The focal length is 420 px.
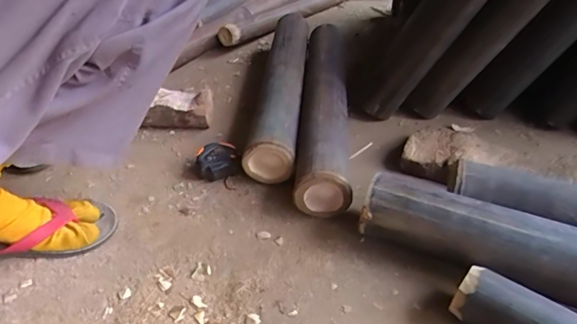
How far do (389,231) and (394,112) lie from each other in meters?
0.343

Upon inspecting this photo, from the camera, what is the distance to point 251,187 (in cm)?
62.5

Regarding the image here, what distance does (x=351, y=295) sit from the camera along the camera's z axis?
478 mm

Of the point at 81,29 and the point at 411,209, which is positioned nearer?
the point at 81,29

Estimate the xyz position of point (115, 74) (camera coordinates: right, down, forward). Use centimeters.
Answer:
(-17.2, -8.7, 41.6)

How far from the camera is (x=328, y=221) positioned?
569 millimetres

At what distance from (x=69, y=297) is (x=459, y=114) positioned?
67.3cm

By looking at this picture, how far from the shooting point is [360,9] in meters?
1.416

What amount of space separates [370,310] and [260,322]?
0.121m

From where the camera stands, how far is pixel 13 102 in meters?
0.370

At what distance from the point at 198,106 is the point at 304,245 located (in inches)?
12.64

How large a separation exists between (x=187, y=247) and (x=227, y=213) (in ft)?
0.245

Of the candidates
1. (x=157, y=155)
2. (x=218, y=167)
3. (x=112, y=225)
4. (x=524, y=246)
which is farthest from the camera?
(x=157, y=155)

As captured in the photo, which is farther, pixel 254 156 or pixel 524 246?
pixel 254 156

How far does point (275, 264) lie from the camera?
517 mm

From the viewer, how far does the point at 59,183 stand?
0.634 meters

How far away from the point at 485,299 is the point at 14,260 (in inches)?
21.29

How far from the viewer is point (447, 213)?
0.459 meters

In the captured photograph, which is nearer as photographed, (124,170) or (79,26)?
(79,26)

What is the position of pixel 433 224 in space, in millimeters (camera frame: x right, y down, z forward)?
(160, 69, 462)

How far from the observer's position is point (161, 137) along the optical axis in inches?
28.67

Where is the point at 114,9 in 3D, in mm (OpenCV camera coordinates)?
(-154, -135, 369)

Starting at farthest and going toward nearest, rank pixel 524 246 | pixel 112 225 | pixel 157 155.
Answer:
pixel 157 155 → pixel 112 225 → pixel 524 246
